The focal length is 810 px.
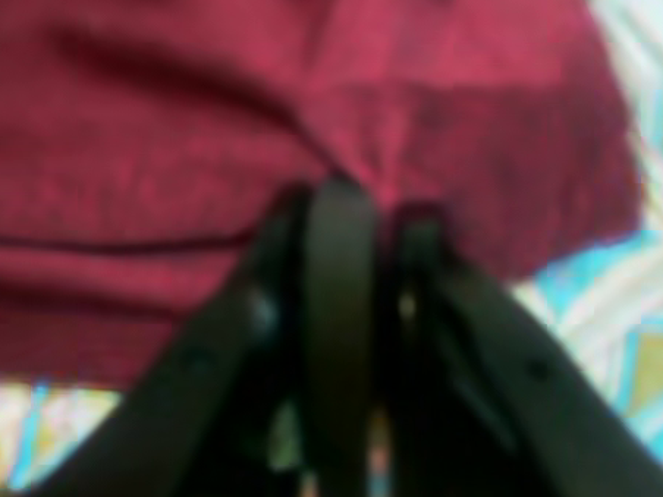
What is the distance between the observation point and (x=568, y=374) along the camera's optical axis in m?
0.08

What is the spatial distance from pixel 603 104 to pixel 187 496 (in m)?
0.13

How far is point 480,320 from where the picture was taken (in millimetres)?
91

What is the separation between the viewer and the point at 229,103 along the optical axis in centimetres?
19.6

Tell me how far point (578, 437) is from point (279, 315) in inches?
1.55

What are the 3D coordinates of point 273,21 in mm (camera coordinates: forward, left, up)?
(188, 13, 52)

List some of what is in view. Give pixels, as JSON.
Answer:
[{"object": "t-shirt", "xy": [6, 54]}]

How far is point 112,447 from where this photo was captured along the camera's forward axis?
7.3cm

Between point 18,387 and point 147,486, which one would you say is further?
point 18,387

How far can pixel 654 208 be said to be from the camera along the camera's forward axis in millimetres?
170

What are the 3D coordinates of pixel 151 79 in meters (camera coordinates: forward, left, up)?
(0.204, 0.044, 0.042)

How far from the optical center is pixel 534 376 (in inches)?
3.17

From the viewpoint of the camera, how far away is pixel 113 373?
20.6 cm

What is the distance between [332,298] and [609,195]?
0.313 feet

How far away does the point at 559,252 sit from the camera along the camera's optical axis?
0.564 feet

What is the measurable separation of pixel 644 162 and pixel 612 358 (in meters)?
0.04

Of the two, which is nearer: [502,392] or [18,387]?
[502,392]
